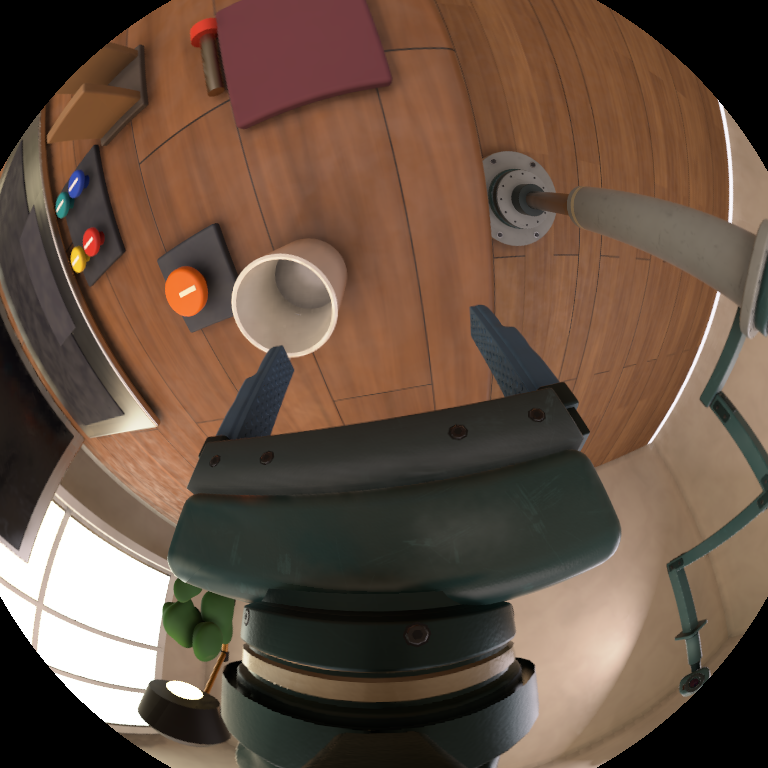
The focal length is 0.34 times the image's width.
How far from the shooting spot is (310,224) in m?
0.22

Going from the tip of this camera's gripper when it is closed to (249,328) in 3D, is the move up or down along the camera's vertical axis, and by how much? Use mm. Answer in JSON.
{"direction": "up", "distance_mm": 20}

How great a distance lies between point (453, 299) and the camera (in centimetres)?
27.9

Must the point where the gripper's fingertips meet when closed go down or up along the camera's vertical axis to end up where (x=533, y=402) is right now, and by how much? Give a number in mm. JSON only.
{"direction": "down", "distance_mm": 31}

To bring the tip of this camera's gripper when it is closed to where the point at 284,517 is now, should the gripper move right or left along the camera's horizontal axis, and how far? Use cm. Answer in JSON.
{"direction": "left", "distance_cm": 1.7}

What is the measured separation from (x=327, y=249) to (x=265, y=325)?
89mm

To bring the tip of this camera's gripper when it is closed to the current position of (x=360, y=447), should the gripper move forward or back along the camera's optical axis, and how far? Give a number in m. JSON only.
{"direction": "back", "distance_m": 0.088}

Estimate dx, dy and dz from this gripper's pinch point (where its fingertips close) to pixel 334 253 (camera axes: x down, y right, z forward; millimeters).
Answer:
(-95, -41, 73)

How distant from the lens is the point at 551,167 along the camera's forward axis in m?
0.64

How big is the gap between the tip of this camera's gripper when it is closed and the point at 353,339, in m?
0.16

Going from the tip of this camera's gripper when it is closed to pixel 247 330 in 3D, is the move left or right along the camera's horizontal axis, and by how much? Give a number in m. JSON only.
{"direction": "left", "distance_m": 0.107}

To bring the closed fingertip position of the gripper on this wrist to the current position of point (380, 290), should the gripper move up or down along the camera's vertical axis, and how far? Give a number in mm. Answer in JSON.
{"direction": "up", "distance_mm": 74}

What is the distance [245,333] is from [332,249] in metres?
0.11

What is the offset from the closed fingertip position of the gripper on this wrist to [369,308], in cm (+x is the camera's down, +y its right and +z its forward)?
(-5.7, -1.1, 13.4)

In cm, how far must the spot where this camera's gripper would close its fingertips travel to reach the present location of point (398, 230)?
15.0

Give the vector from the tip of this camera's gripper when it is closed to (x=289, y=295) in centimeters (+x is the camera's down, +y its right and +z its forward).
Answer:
(-7.0, -9.8, 11.3)

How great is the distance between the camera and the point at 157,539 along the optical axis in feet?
4.66

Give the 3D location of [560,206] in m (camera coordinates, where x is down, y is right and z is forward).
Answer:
(-0.468, 0.465, 0.476)

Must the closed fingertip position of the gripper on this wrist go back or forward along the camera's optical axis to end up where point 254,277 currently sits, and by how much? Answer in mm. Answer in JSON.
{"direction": "forward", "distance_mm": 43}

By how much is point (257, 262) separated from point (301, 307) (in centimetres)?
11.6
